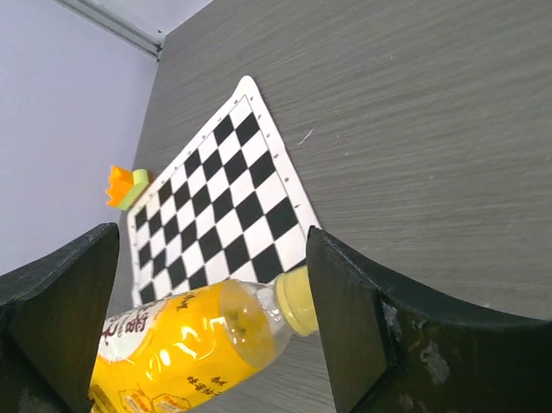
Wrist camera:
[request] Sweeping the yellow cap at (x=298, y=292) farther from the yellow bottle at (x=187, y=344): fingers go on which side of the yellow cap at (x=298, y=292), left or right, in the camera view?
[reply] left
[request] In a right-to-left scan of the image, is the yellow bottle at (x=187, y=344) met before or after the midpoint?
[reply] after
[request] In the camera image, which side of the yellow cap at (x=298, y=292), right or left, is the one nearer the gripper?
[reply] left
